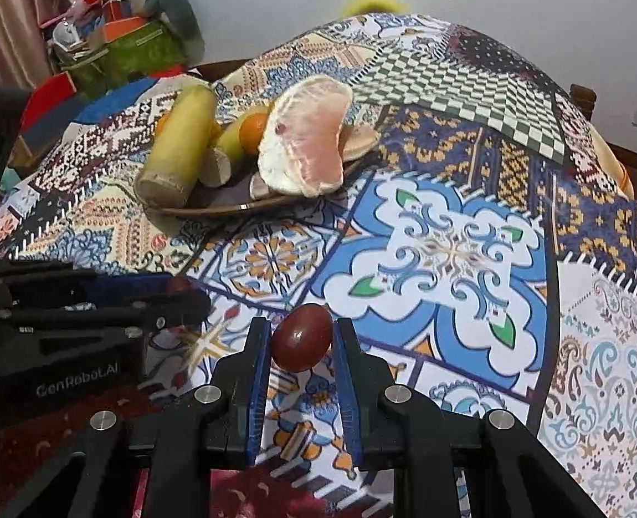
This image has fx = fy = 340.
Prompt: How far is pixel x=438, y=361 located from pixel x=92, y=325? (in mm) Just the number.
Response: 144

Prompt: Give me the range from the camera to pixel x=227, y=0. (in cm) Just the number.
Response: 118.0

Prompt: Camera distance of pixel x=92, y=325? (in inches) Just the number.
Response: 4.2

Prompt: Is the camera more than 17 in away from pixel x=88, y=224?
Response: No.

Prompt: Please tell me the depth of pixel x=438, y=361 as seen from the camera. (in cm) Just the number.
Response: 14.3

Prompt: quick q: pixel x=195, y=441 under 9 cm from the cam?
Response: Yes.

